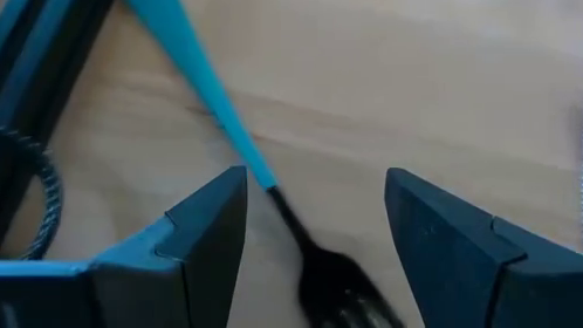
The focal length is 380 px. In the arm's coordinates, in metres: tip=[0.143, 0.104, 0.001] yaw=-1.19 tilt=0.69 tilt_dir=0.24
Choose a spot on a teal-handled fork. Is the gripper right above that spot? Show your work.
Teal-handled fork: pixel (220, 101)
Where the gripper would land: (316, 192)
Offset right in the picture ~ -0.031 m
Offset up in the picture ~ 0.030 m
Picture right, in the arm's axes = (cos(yaw), sin(yaw)) = (cos(-1.19), sin(-1.19)) = (0.372, -0.928)
Picture up, in the arm's axes = (-sin(yaw), cos(yaw)) = (0.928, 0.372)
Move = offset right * picture right + offset up * picture up = -0.031 * (0.372, -0.928) + 0.030 * (0.928, 0.372) = (0.016, 0.040) m
Goal = tip + move = (0.143, 0.104) + (0.016, 0.040) = (0.159, 0.144) m
Length of the move = sqrt(0.016**2 + 0.040**2) = 0.043 m
Lined up (within 0.02 m)? 0.043 >= 0.02, so no
